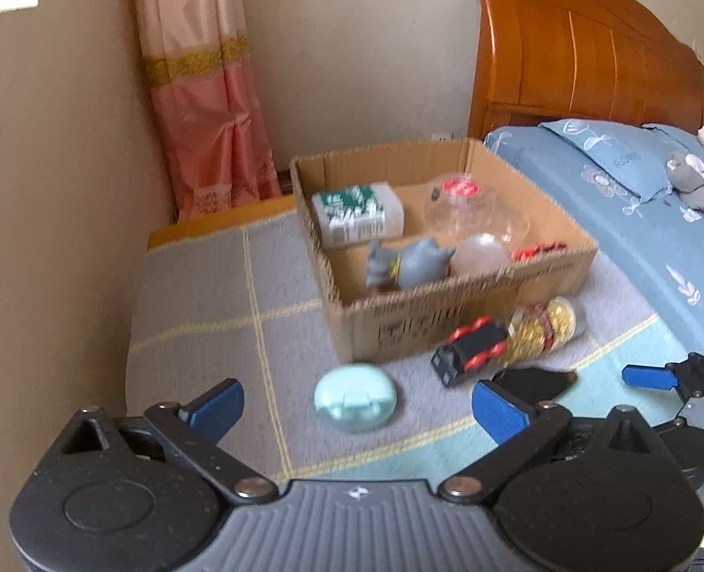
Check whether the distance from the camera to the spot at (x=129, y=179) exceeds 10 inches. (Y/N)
Y
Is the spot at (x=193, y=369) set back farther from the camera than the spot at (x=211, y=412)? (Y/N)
Y
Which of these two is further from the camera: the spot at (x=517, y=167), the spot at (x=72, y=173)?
The spot at (x=517, y=167) is deeper.
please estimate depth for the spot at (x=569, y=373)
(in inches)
10.1 inches.
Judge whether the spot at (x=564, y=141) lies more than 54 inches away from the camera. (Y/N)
N
